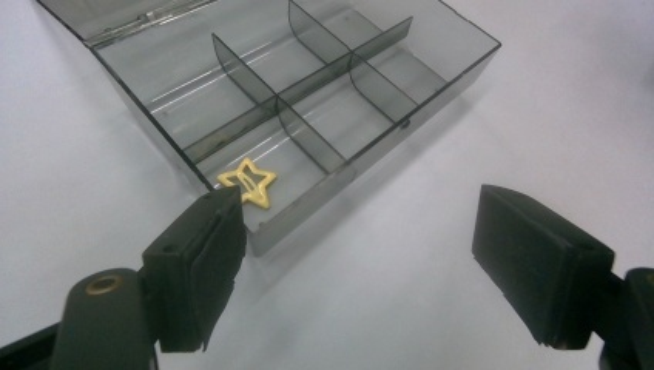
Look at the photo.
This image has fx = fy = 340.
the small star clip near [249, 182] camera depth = 17.9 centimeters.
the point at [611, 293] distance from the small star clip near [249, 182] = 15.2 centimeters.
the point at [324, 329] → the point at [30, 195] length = 15.7 centimeters.
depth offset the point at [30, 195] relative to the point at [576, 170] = -5.6 centimeters.
